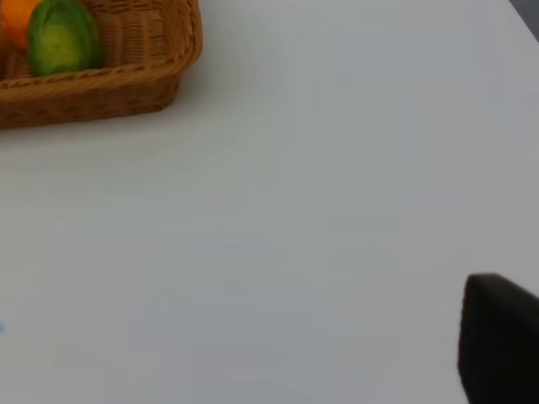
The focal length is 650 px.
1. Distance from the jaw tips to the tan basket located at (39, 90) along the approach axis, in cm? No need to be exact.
Approximately 37 centimeters.
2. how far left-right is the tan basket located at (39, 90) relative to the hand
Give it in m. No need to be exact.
Left by 0.12 meters.
